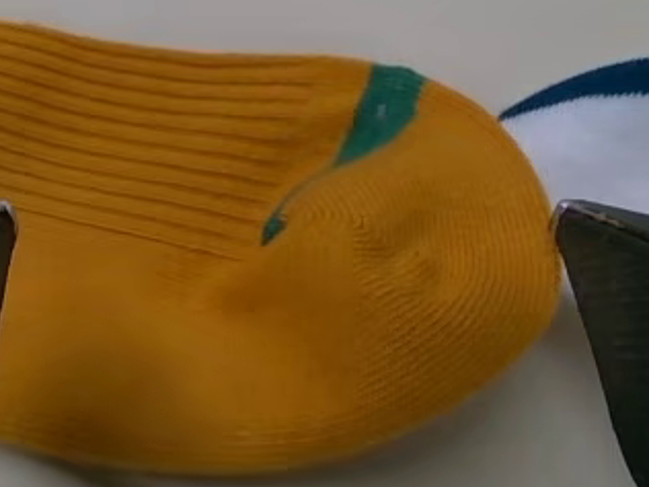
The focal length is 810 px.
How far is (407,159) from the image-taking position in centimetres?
12.6

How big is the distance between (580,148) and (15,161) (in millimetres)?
96

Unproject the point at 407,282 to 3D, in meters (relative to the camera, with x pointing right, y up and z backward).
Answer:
(0.011, -0.005, -0.111)

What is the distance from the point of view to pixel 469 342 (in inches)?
4.20

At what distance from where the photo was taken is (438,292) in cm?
10.9

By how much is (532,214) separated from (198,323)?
0.05m

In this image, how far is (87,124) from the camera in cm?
14.0

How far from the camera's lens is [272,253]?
0.398ft

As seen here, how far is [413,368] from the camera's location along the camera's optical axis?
107 millimetres

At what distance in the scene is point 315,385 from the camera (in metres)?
0.11

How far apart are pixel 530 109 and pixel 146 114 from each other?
6.8cm

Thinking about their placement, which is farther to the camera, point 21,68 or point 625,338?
point 21,68

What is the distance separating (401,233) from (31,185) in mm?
65

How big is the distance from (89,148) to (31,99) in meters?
0.01

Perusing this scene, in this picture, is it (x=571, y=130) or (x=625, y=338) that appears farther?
(x=571, y=130)

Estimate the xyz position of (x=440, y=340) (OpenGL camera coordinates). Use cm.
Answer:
(1.4, -1.2, -10.7)

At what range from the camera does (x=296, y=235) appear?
120 mm

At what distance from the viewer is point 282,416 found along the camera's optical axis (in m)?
0.11

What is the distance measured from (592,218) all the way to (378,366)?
32 millimetres

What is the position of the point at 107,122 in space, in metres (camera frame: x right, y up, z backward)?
(-0.039, 0.022, -0.141)
